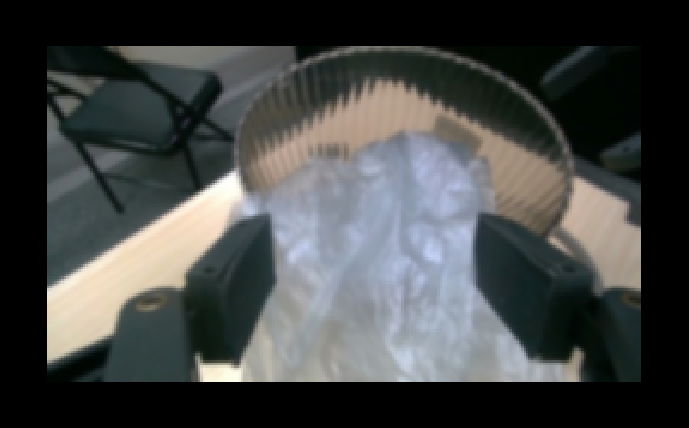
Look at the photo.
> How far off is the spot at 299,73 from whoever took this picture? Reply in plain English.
I'd estimate 237 millimeters.
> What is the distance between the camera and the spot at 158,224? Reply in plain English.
About 449 millimeters.
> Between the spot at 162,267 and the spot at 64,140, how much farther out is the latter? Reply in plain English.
The gap is 974 millimeters.
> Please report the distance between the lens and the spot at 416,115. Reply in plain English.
It's 282 millimeters away.
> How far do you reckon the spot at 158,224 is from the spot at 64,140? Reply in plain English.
About 1419 millimeters, straight-line.
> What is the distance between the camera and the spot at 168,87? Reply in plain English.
It's 1006 millimeters away.
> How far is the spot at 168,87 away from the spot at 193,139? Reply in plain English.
roughly 495 millimeters
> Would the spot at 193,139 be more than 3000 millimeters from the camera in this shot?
No
